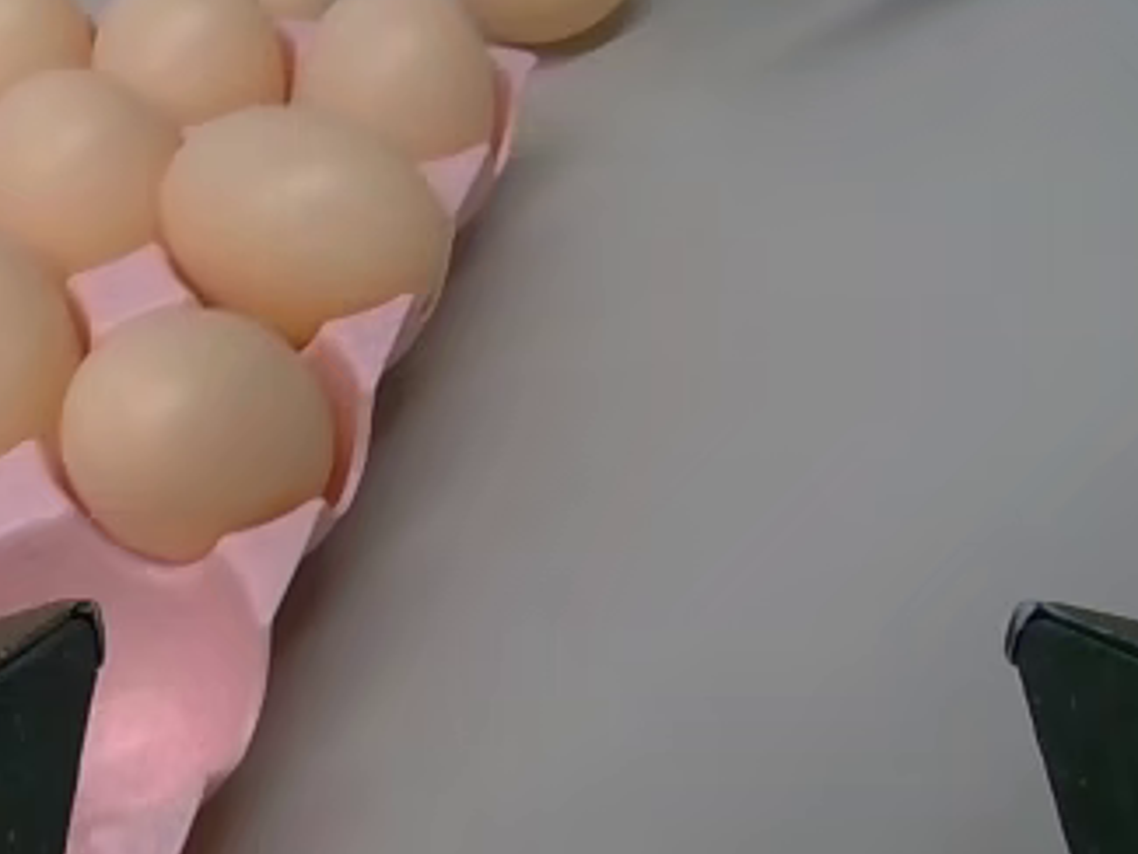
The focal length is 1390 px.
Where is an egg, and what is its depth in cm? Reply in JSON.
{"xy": [197, 425], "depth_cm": 19.1}
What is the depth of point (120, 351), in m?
0.193
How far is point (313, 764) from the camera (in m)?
0.207
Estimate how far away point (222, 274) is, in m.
0.221
